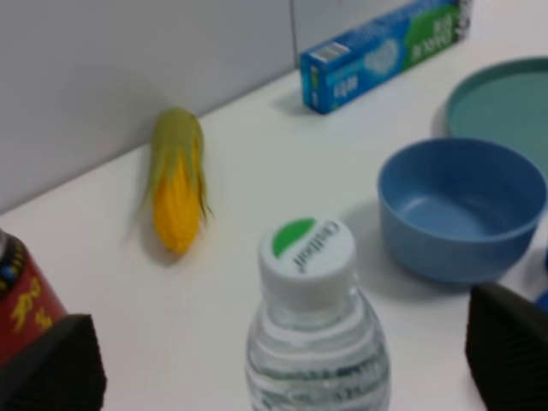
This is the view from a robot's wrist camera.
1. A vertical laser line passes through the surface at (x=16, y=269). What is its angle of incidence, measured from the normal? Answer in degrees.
70 degrees
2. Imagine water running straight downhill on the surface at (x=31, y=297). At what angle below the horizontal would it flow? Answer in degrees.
89 degrees
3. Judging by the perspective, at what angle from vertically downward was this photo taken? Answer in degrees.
49 degrees
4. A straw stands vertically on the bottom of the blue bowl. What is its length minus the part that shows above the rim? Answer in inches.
1.9 inches
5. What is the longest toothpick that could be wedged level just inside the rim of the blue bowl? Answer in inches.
4.0 inches
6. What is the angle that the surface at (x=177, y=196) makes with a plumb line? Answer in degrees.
68 degrees
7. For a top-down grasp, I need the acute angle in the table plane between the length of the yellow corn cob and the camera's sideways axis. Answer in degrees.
86 degrees
